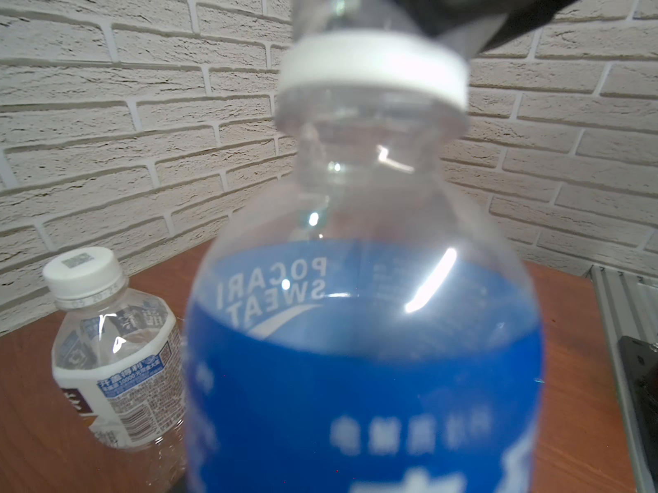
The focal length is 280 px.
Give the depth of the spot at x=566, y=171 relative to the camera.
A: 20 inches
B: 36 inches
A
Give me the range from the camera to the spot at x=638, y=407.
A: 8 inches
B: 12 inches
B
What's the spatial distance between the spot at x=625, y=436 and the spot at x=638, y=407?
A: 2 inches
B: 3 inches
A
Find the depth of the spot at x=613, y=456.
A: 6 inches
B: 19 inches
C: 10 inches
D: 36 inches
C
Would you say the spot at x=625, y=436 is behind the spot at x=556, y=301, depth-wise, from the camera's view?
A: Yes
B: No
B
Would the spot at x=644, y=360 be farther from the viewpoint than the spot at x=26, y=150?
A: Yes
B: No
B
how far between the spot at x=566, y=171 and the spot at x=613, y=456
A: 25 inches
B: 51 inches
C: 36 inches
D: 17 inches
D
